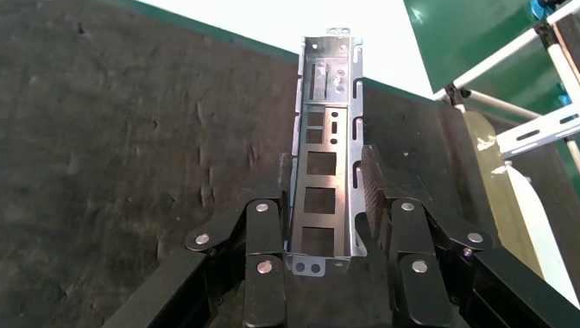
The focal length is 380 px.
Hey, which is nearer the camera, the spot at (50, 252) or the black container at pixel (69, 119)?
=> Looks like the spot at (50, 252).
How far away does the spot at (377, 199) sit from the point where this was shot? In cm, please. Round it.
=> Its depth is about 13 centimetres.
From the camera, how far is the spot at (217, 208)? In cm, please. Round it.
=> Depth: 17 centimetres.
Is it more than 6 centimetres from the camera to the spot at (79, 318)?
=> yes
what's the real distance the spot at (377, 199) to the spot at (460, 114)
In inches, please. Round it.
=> approx 8 inches
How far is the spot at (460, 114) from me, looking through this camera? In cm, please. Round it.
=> Estimated at 31 centimetres.
